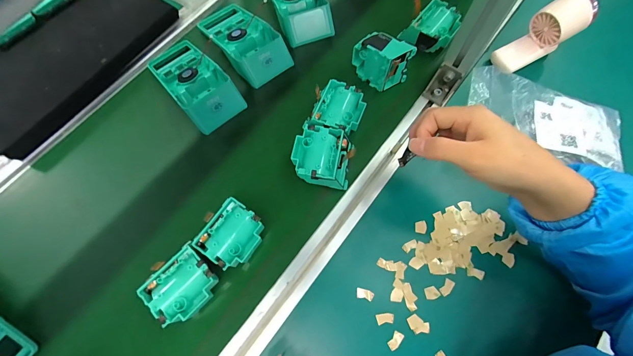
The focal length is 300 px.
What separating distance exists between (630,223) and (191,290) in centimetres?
43.7

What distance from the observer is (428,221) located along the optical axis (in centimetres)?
39.6

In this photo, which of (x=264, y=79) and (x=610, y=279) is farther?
(x=264, y=79)

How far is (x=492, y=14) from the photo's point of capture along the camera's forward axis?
0.340 metres

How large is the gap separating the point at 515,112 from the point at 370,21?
0.297 meters

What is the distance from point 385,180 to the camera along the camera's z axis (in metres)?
0.416

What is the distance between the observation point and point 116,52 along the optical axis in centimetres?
48.6

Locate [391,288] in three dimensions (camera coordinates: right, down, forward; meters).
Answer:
(0.093, 0.136, 0.368)

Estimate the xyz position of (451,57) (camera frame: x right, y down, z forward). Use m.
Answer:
(0.193, -0.172, 0.425)

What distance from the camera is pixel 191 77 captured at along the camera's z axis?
0.470 meters

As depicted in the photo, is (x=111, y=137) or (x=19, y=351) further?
(x=111, y=137)

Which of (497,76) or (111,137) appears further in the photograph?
(111,137)

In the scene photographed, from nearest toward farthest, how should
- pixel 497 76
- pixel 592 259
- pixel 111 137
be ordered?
pixel 592 259, pixel 497 76, pixel 111 137

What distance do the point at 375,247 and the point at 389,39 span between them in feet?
0.944

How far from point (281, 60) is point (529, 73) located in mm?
385

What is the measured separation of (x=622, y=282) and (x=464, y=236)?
145 millimetres

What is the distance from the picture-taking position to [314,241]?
390 mm

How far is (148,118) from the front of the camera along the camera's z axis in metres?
0.504

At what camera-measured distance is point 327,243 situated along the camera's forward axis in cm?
38.8

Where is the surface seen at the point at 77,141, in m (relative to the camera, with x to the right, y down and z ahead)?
(-0.381, -0.058, 0.476)

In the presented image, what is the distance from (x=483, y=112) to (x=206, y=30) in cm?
46.2

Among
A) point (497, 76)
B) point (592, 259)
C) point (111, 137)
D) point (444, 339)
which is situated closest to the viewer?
point (592, 259)

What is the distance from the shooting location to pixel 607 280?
0.290 metres
